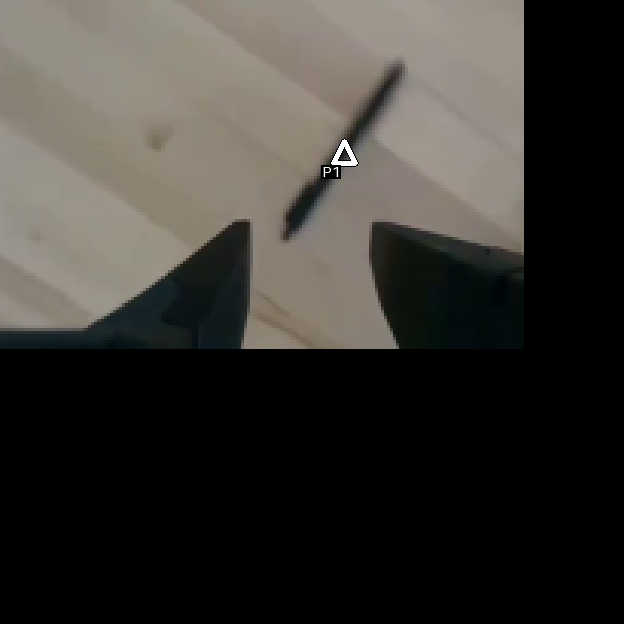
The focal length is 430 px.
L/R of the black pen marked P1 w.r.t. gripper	right
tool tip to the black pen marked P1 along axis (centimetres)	19
